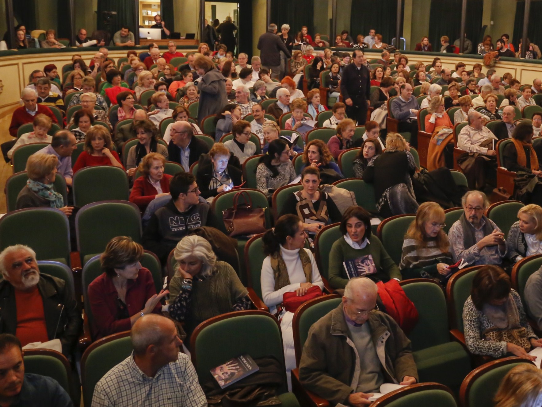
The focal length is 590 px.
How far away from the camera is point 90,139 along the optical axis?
4942 mm

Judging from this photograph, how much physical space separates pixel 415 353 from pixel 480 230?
130cm

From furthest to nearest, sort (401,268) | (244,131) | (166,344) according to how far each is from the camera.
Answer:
(244,131)
(401,268)
(166,344)

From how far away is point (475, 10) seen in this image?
18.7 m

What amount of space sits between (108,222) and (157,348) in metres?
1.82

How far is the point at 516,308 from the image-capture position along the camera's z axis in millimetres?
3198

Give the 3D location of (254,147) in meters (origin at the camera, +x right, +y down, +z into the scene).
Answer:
(-0.16, -0.54, 5.74)

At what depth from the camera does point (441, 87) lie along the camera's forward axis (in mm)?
9852

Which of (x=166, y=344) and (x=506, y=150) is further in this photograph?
(x=506, y=150)

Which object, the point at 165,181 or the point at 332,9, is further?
the point at 332,9

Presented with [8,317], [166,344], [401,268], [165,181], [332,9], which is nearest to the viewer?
[166,344]

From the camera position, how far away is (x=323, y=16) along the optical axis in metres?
19.3

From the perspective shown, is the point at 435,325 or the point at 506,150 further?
the point at 506,150

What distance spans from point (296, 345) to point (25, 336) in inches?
52.8

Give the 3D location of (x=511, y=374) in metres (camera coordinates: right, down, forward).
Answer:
(0.94, 0.67, 2.34)

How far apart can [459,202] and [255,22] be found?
12568mm

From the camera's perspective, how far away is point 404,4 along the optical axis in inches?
753

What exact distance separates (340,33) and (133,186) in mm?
16061

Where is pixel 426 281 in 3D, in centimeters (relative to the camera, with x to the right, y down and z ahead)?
(86, 43, 328)

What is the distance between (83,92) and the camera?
7253 millimetres

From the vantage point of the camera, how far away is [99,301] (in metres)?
3.01

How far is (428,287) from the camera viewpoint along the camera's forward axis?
3262mm

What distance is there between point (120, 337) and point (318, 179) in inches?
81.1
